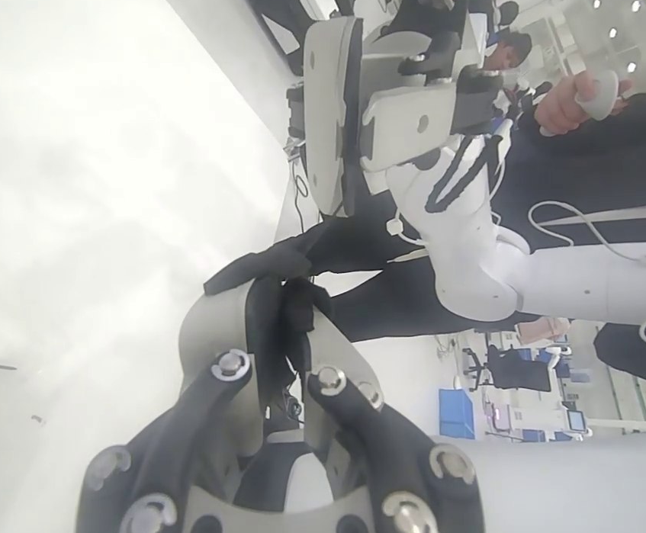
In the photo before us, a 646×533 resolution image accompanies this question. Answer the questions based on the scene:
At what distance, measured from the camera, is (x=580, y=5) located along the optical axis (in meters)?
5.22

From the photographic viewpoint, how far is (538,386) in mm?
4244

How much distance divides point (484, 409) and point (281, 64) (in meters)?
4.48

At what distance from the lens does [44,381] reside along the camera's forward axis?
25.5 centimetres

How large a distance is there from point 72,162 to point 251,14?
1989 mm

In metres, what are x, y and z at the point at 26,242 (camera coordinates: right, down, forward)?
(-0.256, -0.020, 0.267)

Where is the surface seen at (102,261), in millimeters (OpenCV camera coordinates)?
(-222, -4, 318)

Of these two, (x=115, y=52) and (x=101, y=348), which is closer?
(x=101, y=348)

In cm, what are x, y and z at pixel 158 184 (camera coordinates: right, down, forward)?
(-19.9, -9.5, 39.3)

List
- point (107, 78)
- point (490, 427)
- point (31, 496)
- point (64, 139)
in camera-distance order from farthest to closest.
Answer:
point (490, 427) > point (107, 78) > point (64, 139) > point (31, 496)

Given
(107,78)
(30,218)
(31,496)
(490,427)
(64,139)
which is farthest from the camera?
(490,427)

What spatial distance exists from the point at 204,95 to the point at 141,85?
4.13 inches

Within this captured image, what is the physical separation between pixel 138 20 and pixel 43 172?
249 mm

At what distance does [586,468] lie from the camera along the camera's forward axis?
0.31m

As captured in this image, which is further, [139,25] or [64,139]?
[139,25]

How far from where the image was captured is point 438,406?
3.34 metres

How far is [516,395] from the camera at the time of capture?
4.46 meters

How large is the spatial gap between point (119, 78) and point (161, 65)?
0.245 feet

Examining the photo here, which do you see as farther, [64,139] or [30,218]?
[64,139]

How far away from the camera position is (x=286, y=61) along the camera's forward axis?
2094mm

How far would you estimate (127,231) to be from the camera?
0.35 meters

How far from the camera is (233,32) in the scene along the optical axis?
1.71 m

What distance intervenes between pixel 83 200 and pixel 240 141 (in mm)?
279
